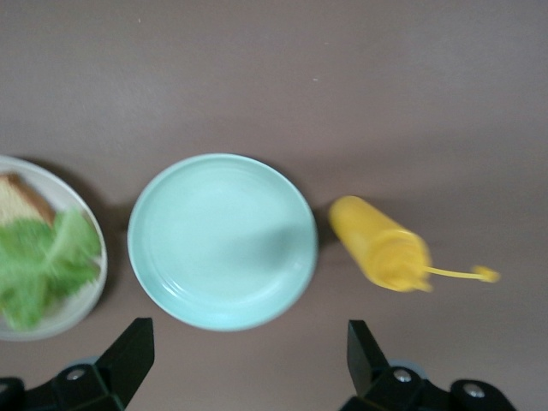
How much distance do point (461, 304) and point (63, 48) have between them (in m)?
0.535

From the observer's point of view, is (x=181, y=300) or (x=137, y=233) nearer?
(x=137, y=233)

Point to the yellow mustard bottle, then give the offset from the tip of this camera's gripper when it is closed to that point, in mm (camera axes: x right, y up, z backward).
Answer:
(381, 244), offset (89, 32, -81)

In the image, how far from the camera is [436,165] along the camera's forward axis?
1.227 feet

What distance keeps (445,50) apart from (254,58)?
0.660ft

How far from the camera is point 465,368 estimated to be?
17.51 inches

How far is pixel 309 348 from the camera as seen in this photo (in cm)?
42.2

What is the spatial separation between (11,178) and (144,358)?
0.297m

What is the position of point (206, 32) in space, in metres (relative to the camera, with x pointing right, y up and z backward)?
(-0.069, 0.174, -0.328)

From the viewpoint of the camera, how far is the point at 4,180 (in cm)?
32.6

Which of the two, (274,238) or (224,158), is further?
(274,238)

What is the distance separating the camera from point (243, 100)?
0.345 meters

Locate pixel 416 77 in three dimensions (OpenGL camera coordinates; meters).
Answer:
(0.150, 0.138, -0.351)

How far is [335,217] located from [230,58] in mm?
196

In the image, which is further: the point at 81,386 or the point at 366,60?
the point at 366,60

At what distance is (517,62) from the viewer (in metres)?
0.354

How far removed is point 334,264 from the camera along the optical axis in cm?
39.6

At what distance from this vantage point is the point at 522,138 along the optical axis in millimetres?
373
